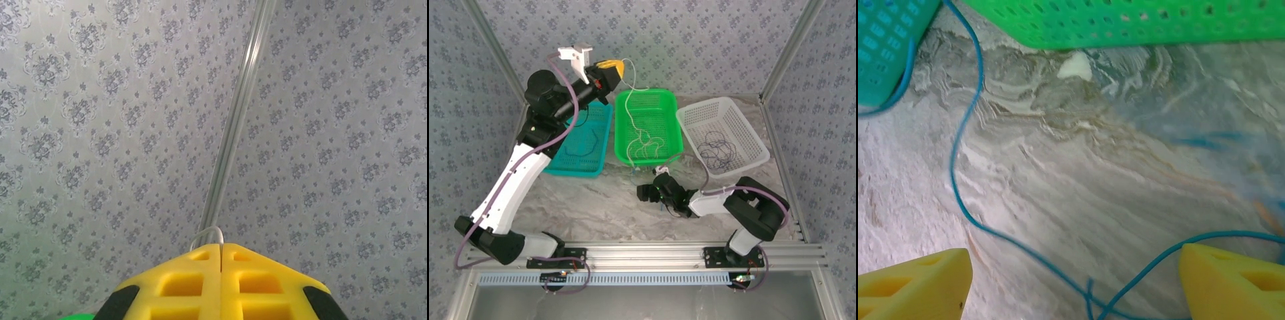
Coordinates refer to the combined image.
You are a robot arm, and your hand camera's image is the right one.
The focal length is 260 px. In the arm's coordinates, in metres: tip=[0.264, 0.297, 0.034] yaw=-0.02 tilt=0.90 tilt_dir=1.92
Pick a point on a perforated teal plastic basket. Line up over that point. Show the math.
Perforated teal plastic basket: pixel (885, 40)
Where the gripper would land: (1094, 259)
Error right in the image: about -0.142 m
Error up in the image: about 0.153 m
Image right, in the arm's axes = (cos(yaw), sin(yaw)) = (cos(-0.02), sin(-0.02)) = (1.000, -0.020)
Image up, in the arm's axes = (-sin(yaw), cos(yaw)) = (0.020, 1.000)
Move = error right * image right + error up * image up = -0.142 * (1.000, -0.020) + 0.153 * (0.020, 1.000) = (-0.139, 0.156) m
Goal = tip + move = (0.264, 0.297) + (-0.139, 0.156) = (0.125, 0.453) m
Distance to move = sqrt((-0.139)^2 + 0.156^2) = 0.209 m
Lined up to begin with (within 0.02 m)? 0.209 >= 0.02, so no
